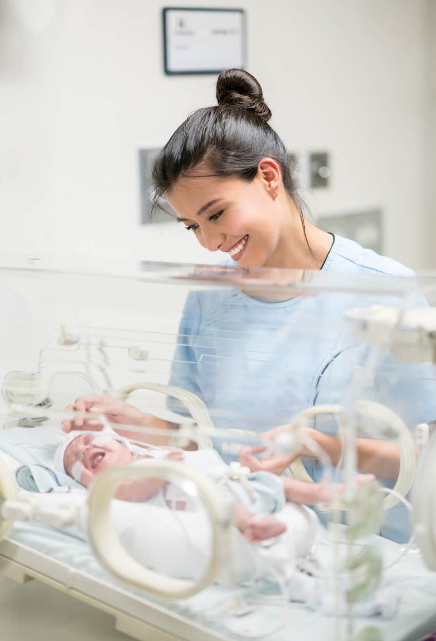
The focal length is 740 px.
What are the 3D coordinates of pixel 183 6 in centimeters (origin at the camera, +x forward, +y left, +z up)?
(237, 11, 100)

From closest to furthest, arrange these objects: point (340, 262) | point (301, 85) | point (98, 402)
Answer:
point (98, 402), point (340, 262), point (301, 85)

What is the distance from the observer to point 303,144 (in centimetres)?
284

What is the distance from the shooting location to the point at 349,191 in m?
3.11

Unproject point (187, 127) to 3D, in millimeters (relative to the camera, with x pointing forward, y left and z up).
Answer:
(1289, 53, 336)

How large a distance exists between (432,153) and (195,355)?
2666 millimetres

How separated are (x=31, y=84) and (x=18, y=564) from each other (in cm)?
142

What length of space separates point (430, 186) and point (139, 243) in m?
1.75

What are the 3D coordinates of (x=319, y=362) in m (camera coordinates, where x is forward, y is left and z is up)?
(1.04, -0.14, -0.06)

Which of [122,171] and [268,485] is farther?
[122,171]

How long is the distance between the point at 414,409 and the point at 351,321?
188mm

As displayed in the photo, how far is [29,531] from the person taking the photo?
107 centimetres

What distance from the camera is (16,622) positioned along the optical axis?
42.8 inches

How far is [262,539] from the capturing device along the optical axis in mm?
859

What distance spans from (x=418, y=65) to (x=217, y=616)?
3077 millimetres

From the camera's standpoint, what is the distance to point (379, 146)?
10.6 ft

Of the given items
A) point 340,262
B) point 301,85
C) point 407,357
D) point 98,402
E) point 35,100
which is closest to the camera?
point 407,357

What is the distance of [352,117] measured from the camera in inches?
120

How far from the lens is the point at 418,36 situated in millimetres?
3359

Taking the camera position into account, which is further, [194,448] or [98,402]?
[98,402]

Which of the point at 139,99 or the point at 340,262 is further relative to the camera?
the point at 139,99

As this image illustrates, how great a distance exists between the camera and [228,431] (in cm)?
95

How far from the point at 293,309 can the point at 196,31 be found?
5.42 ft
